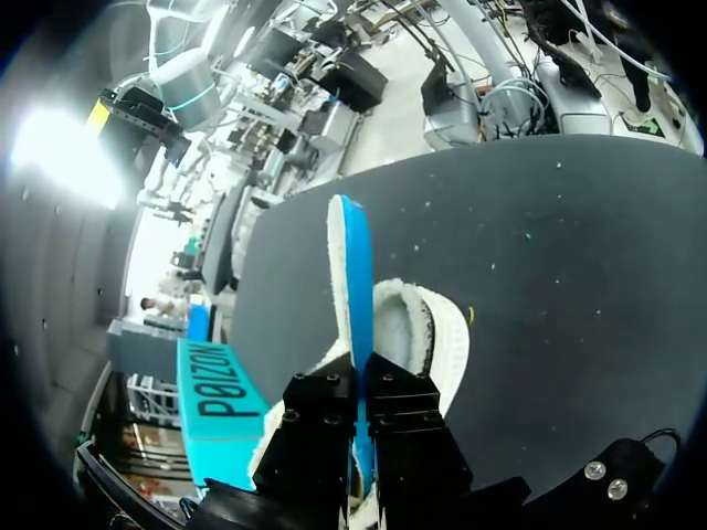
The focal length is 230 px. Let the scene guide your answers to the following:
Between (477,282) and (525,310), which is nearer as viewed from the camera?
(525,310)

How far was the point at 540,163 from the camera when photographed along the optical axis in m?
0.129

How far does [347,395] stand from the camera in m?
0.074

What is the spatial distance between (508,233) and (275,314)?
1.163ft

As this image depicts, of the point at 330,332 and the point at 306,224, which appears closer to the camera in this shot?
the point at 330,332

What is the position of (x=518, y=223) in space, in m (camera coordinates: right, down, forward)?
(0.116, -0.035, 0.139)

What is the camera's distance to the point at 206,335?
1121mm

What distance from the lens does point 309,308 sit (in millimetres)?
301

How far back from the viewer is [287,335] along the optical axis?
33.0 centimetres

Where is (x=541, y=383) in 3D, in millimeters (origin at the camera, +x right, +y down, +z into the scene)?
(116, 71, 102)

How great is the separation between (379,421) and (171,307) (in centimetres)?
534.4

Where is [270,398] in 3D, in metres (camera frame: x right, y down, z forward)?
(-0.153, 0.215, 0.335)

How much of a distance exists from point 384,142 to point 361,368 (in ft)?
5.471

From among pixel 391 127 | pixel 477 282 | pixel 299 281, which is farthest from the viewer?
pixel 391 127

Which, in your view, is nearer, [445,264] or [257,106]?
[445,264]

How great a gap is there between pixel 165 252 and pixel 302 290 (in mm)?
4916

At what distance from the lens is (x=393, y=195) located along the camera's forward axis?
0.239m

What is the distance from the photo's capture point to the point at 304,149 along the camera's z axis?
2.000 metres

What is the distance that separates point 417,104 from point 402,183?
5.255ft

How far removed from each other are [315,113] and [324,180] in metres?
0.601

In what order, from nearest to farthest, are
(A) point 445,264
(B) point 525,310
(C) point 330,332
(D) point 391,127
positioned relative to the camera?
1. (B) point 525,310
2. (A) point 445,264
3. (C) point 330,332
4. (D) point 391,127

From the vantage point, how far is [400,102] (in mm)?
1472

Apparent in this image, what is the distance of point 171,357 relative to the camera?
1.200 m
